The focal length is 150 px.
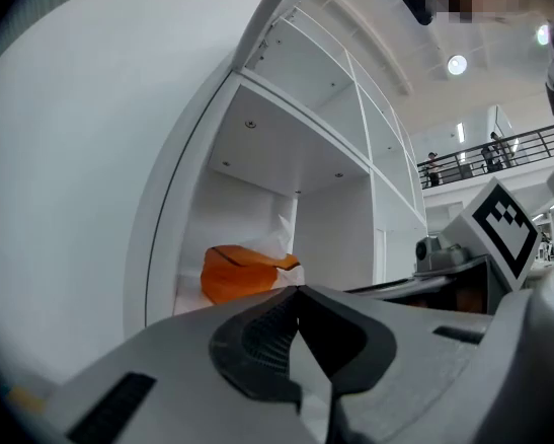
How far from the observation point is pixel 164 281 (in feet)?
0.274

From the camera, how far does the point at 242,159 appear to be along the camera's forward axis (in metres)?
0.267

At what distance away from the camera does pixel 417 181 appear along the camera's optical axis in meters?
0.632

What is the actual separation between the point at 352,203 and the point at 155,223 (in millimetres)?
290

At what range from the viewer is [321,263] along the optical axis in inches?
12.14

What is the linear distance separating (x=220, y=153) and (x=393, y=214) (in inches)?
22.89

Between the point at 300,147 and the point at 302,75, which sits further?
the point at 302,75

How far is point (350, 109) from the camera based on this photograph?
0.310 metres

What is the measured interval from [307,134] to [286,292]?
0.617 ft

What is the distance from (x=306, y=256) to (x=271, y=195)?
18.3 centimetres

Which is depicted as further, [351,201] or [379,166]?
[379,166]

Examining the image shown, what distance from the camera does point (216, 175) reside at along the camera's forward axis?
332 mm

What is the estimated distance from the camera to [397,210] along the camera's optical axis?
0.427 metres

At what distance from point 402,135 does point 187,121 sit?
1155 millimetres

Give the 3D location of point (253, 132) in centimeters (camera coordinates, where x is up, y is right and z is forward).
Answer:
(12.4, -3.5, 19.3)

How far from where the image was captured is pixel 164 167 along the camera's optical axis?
88mm

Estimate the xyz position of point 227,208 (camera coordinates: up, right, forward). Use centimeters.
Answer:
(3.1, -11.5, 34.8)

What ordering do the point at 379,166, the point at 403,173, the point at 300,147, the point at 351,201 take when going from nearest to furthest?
the point at 300,147 → the point at 351,201 → the point at 403,173 → the point at 379,166

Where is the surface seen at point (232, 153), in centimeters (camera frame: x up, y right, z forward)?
(11.8, -8.0, 25.0)

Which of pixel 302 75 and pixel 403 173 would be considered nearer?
pixel 302 75

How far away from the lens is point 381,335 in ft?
0.136

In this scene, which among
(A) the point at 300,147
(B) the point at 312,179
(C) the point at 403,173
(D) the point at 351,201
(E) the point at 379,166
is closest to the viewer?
(A) the point at 300,147

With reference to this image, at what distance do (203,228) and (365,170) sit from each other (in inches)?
13.58
